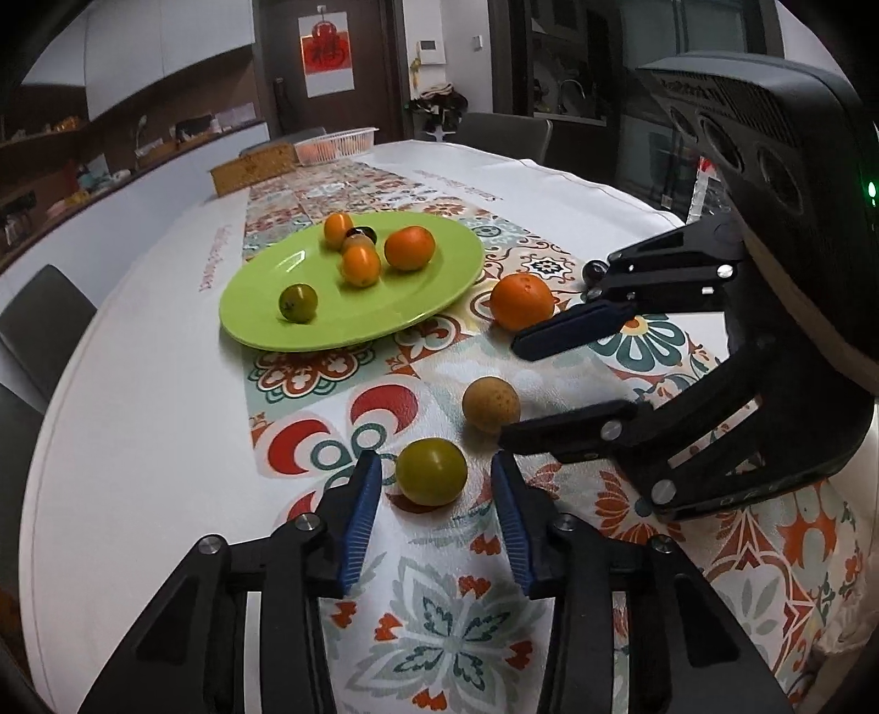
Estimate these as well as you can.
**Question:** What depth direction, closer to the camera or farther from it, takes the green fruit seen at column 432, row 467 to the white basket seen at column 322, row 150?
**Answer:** farther

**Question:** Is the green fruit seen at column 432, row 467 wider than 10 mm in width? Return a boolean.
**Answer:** True

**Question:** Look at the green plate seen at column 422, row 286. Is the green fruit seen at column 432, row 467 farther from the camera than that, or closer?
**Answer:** closer

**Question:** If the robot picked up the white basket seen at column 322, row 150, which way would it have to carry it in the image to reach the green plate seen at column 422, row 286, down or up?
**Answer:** down

